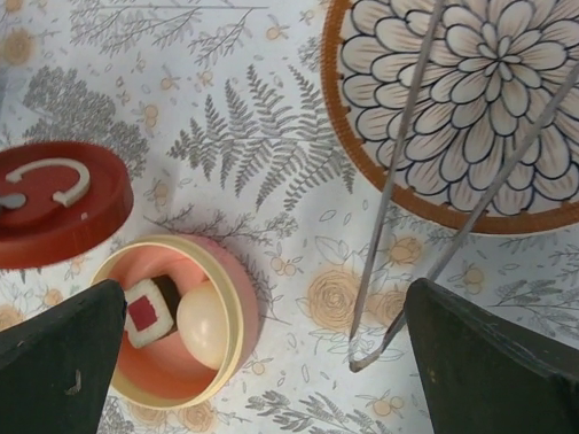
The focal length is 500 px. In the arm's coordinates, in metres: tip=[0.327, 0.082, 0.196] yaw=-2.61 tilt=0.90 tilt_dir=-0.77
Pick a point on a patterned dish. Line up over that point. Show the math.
Patterned dish: at (524, 15)
Spot straight below the gripper: (359, 249)
Gap right in the picture ≈ 0.099 m
Gap up in the picture ≈ 0.138 m
Picture right, in the arm's axes = (cos(yaw), sin(yaw)) = (cos(-2.61), sin(-2.61)) = (-0.862, -0.507)
Picture up, in the arm's axes = (-sin(yaw), cos(yaw)) = (0.507, -0.862)
Move = gap right * picture right + gap up * picture up = 0.099 * (-0.862, -0.507) + 0.138 * (0.507, -0.862) = (-0.015, -0.169) m
New position = tip + move = (0.327, 0.082) + (-0.015, -0.169) = (0.312, -0.087) m
Distance to move = sqrt((-0.015)^2 + (-0.169)^2) = 0.170 m
Lined up before moving (within 0.02 m)? 0.170 >= 0.02, so no
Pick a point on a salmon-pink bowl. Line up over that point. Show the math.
Salmon-pink bowl: at (163, 380)
Spot straight below the gripper: (359, 249)
Gap right in the picture ≈ -0.133 m
Gap up in the picture ≈ -0.092 m
Picture right, in the arm's axes = (cos(yaw), sin(yaw)) = (cos(-2.61), sin(-2.61)) = (-0.862, -0.507)
Picture up, in the arm's axes = (-sin(yaw), cos(yaw)) = (0.507, -0.862)
Move = gap right * picture right + gap up * picture up = -0.133 * (-0.862, -0.507) + (-0.092) * (0.507, -0.862) = (0.068, 0.147) m
New position = tip + move = (0.327, 0.082) + (0.068, 0.147) = (0.395, 0.229) m
Distance to move = sqrt(0.068^2 + 0.147^2) = 0.162 m
Lined up before moving (within 0.02 m)? 0.162 >= 0.02, so no
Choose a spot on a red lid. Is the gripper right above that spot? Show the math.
Red lid: at (64, 173)
Spot straight below the gripper: (359, 249)
Gap right in the picture ≈ -0.180 m
Gap up in the picture ≈ 0.051 m
Picture right, in the arm's axes = (cos(yaw), sin(yaw)) = (cos(-2.61), sin(-2.61)) = (-0.862, -0.507)
Picture up, in the arm's axes = (-sin(yaw), cos(yaw)) = (0.507, -0.862)
Move = gap right * picture right + gap up * picture up = -0.180 * (-0.862, -0.507) + 0.051 * (0.507, -0.862) = (0.181, 0.047) m
New position = tip + move = (0.327, 0.082) + (0.181, 0.047) = (0.508, 0.129) m
Distance to move = sqrt(0.181^2 + 0.047^2) = 0.187 m
Lined up (within 0.02 m)? 0.187 >= 0.02, so no
